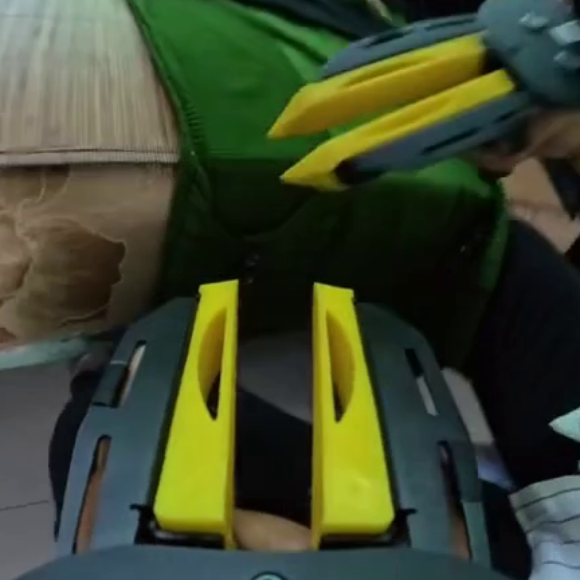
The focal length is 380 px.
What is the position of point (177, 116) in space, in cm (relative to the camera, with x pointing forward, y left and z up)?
(37.3, 11.9, 18.8)

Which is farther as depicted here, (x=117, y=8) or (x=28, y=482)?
(x=28, y=482)

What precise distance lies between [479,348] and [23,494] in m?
1.099

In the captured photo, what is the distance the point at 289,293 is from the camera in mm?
528

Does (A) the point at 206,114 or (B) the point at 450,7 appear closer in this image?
(A) the point at 206,114

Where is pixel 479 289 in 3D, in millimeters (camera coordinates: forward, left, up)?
(669, -361, 3)

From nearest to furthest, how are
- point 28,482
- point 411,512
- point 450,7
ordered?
point 411,512 → point 28,482 → point 450,7

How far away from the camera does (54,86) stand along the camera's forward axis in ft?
1.040

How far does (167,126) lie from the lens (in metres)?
0.363

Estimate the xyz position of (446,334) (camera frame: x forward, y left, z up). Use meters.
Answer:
(0.727, -0.317, -0.089)

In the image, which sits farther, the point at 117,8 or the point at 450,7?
the point at 450,7

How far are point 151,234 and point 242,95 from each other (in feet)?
0.672

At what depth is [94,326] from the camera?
0.423 metres

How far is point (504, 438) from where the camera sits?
56.0cm

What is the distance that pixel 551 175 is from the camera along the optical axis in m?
1.092

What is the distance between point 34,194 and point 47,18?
0.277 m

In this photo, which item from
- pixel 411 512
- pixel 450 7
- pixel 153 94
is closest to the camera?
pixel 411 512

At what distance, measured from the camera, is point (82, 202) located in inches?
12.50

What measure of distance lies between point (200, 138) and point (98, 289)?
7.70 inches

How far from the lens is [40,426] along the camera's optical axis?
0.812m

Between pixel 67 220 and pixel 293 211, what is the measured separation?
248 mm

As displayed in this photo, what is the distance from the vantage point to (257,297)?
499 mm

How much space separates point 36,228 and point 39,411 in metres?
0.769
